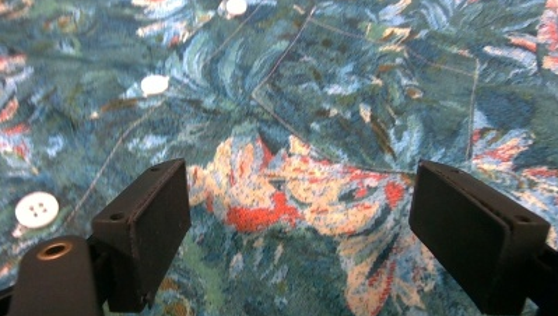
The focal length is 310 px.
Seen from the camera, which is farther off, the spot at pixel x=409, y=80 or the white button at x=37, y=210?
The spot at pixel x=409, y=80

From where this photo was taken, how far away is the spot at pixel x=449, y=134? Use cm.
14.9 centimetres

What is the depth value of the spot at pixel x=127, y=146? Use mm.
136 millimetres

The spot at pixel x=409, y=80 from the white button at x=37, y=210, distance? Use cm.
18.6 centimetres

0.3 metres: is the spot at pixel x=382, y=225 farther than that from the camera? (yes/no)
No

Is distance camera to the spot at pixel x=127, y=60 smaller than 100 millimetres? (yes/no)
No

